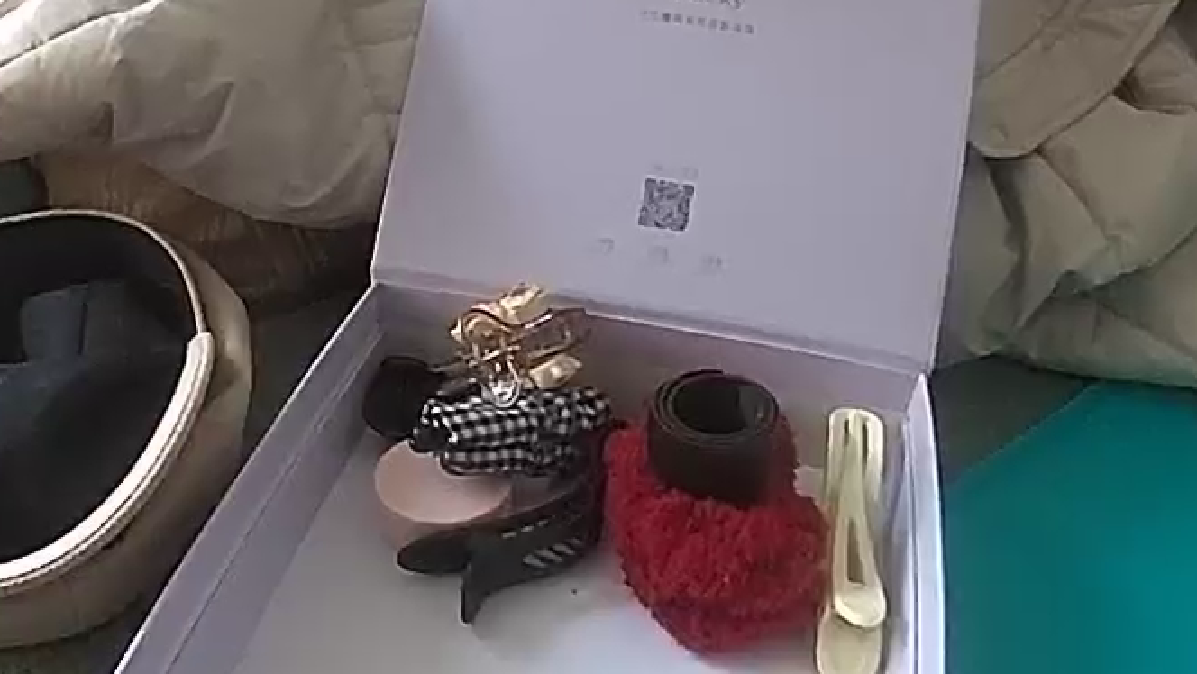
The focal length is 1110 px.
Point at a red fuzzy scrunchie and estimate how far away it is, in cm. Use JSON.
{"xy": [721, 577], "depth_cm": 35.0}
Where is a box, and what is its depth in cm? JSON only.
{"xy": [691, 89], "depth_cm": 41.5}
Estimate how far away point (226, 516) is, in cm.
34.1
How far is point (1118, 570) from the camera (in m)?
0.423
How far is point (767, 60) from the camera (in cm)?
41.0
